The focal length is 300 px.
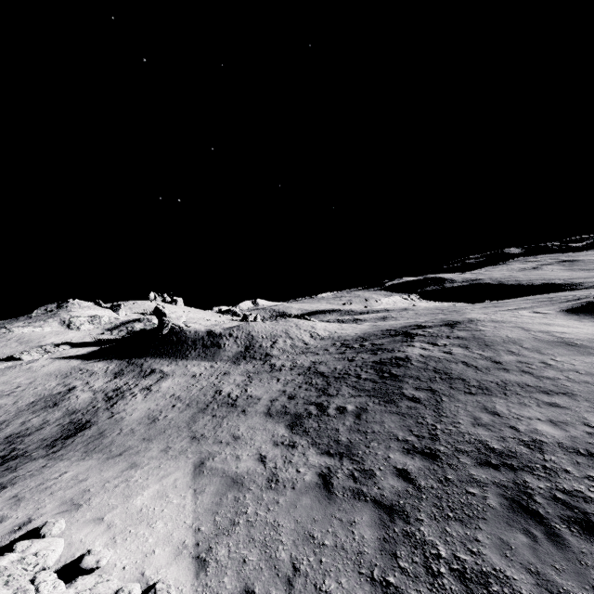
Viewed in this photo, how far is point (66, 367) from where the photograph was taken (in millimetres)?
30031

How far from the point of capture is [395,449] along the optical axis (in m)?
8.28

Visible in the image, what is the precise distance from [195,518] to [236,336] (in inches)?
987

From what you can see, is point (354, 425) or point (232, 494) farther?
point (354, 425)

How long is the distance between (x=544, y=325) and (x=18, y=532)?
25.6 meters

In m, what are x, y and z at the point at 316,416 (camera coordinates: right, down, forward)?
(0.77, 4.58, 11.41)

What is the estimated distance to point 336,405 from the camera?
475 inches

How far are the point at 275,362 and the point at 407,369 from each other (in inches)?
462

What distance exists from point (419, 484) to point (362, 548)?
2117 mm

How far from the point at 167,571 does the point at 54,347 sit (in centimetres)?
4083

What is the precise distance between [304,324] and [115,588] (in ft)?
108

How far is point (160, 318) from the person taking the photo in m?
41.0

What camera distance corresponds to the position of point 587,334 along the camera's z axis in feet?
52.7

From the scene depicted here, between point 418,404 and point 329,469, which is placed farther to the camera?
point 418,404

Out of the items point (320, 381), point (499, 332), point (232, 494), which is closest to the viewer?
point (232, 494)

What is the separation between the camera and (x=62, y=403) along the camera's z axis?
68.4ft

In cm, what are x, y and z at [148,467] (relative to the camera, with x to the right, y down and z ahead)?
(-474, 545, 951)

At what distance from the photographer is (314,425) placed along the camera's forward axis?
10.7 meters

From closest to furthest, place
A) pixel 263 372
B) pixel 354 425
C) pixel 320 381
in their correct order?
pixel 354 425
pixel 320 381
pixel 263 372

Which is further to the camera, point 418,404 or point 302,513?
point 418,404

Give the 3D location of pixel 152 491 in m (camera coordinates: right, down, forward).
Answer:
(-3.85, 5.19, 7.93)

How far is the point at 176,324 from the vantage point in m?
36.5

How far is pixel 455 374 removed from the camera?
12.6 m
